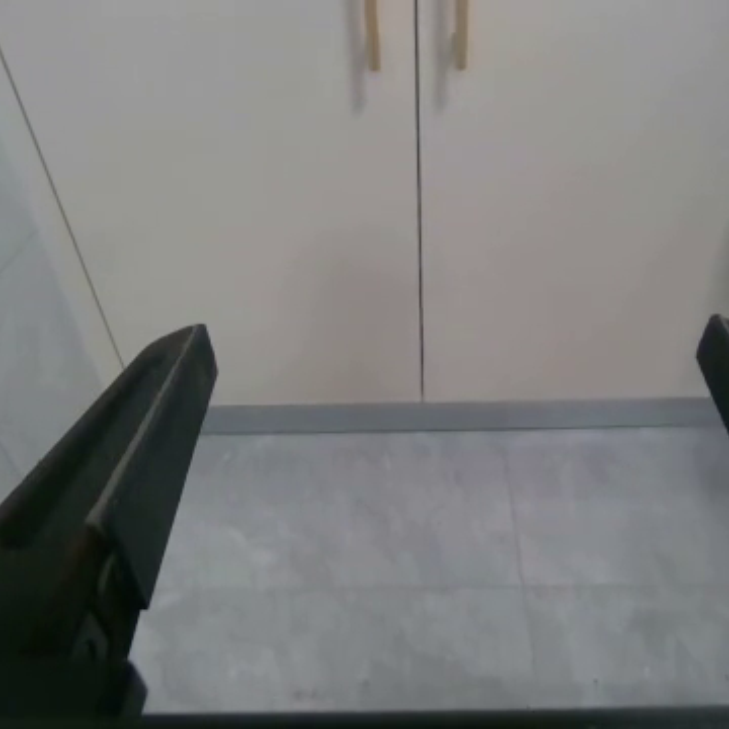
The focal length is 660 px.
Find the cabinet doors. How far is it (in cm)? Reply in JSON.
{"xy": [406, 165], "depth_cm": 72.2}
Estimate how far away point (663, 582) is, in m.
0.845
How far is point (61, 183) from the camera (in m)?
0.728
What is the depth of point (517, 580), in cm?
85.3
